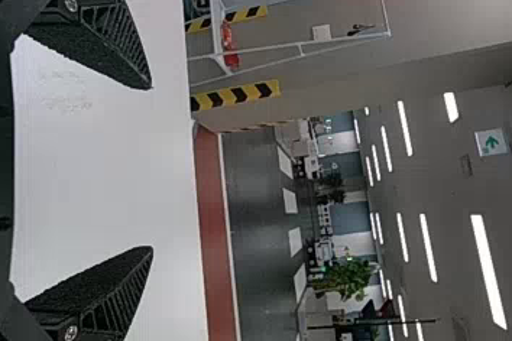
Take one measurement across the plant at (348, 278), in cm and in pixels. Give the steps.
True span ≈ 98.2 cm
Opposite edges: (327, 272), (366, 284)
Span in pixels = √((366 − 327)² + (284 − 272)²) = 41 px
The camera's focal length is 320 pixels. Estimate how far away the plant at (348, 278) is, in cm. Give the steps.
Depth = focal length × true span ÷ span in pixels = 320 × 98.2 ÷ 41 = 766.4 cm
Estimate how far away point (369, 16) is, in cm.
224.7
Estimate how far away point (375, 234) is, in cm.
812.7
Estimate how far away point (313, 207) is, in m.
8.41
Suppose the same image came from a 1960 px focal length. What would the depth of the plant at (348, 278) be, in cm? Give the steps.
Depth = focal length × true span ÷ span in pixels = 1960 × 98.2 ÷ 41 = 4694.4 cm
